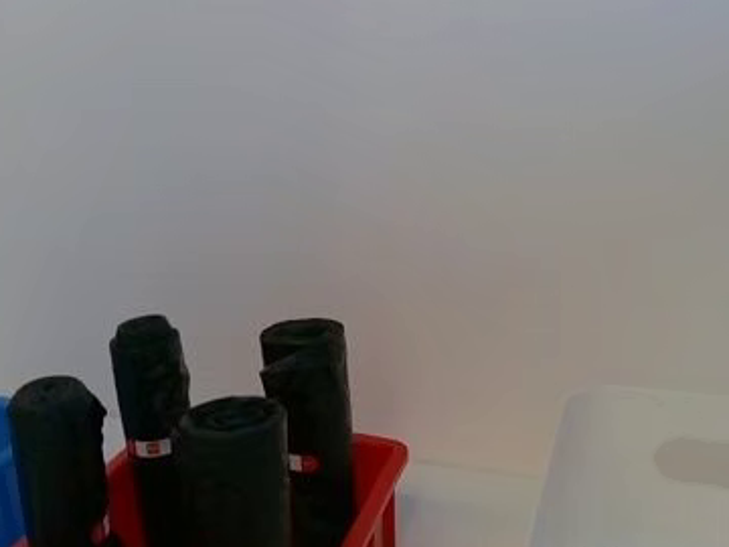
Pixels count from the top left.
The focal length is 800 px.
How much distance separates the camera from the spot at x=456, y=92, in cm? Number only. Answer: 52.7
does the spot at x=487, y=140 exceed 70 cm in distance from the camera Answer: nope
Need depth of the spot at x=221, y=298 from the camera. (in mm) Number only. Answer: 632
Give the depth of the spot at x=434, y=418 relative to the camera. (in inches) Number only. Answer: 24.0
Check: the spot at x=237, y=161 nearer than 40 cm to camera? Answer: nope
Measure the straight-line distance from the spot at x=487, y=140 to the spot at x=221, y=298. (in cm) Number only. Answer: 24.3
